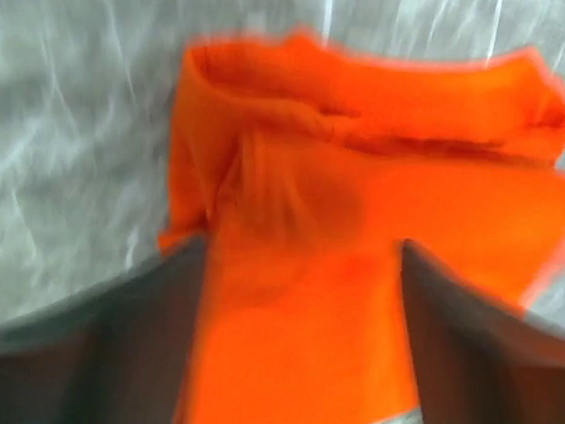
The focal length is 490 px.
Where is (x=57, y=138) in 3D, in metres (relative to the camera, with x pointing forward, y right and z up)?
(0.179, -0.080, 0.026)

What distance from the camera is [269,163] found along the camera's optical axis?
7.25 inches

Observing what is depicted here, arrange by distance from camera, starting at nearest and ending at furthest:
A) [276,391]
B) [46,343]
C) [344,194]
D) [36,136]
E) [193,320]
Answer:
1. [46,343]
2. [193,320]
3. [36,136]
4. [344,194]
5. [276,391]

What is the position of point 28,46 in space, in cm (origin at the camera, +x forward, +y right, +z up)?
(16.3, -8.3, 5.4)

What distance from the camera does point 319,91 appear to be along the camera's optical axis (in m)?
0.208

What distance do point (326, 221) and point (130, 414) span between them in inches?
4.67

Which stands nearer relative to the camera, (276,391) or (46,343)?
(46,343)

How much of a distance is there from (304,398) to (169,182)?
0.418 feet

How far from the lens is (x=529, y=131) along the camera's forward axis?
28.3 cm

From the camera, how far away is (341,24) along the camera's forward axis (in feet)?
0.688

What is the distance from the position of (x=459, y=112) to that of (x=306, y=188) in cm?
11.5

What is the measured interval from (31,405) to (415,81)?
0.218 meters

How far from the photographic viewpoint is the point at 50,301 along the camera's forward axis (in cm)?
20.3

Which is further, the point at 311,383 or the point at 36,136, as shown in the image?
the point at 311,383

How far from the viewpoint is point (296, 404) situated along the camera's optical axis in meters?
0.247

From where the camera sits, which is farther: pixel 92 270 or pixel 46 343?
pixel 92 270

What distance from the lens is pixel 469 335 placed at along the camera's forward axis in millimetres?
79

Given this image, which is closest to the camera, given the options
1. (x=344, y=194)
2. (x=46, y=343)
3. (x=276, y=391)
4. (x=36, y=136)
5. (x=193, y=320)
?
(x=46, y=343)

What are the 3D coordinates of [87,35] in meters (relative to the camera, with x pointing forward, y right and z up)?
(0.169, -0.066, 0.061)

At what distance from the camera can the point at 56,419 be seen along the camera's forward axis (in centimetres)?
7.2

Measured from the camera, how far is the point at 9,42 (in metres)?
0.160

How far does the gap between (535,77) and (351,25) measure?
139 millimetres

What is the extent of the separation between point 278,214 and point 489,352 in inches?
4.98
